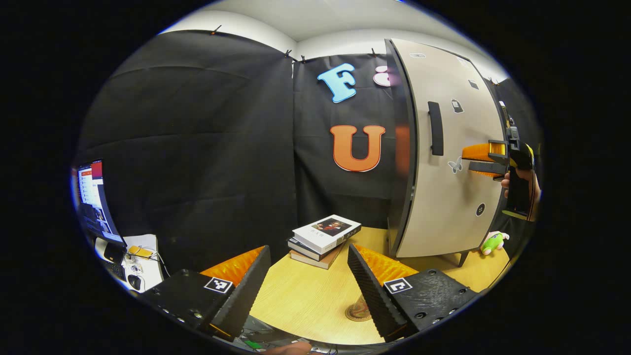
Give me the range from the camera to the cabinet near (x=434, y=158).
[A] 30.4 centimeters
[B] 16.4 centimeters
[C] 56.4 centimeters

A

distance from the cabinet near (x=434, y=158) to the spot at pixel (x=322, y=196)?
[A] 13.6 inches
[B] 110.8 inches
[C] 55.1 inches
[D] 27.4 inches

D

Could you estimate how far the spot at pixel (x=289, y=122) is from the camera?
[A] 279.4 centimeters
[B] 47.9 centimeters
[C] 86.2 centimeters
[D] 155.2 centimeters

C

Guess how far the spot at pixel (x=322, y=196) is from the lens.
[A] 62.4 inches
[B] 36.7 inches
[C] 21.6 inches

B

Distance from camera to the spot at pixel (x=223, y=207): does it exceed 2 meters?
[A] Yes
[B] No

B

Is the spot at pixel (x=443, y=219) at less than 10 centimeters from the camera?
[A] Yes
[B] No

B

